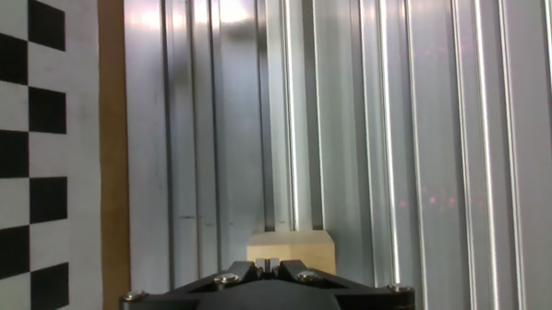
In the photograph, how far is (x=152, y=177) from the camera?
1.140ft

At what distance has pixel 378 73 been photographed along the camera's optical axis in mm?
349

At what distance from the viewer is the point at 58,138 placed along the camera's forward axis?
28.7 centimetres

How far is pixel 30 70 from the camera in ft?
0.881

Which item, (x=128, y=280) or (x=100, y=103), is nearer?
(x=100, y=103)

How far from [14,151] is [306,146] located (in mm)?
207

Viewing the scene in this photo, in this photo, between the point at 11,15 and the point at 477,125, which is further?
the point at 477,125

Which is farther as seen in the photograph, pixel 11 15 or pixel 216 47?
pixel 216 47

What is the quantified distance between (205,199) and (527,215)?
0.868ft

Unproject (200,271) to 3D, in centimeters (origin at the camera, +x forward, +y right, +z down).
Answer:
(34.6, -6.2, 9.7)

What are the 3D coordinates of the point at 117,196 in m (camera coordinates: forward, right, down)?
(0.336, -0.127, 0.034)

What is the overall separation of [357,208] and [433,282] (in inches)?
3.37

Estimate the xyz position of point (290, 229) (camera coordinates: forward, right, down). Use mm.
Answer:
(347, 12, 62)

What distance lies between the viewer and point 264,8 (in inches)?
13.82

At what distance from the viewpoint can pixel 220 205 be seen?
348 millimetres

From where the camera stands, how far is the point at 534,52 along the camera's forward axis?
0.346 m

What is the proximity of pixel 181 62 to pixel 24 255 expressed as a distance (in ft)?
0.601

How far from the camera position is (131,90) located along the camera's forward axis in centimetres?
34.8

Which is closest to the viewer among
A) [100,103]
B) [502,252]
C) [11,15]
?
[11,15]

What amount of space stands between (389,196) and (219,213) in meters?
0.142

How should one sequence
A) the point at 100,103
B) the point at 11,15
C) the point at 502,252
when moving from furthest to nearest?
the point at 502,252, the point at 100,103, the point at 11,15

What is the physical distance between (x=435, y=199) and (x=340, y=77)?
12.8 cm

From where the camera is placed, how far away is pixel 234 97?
0.349 meters
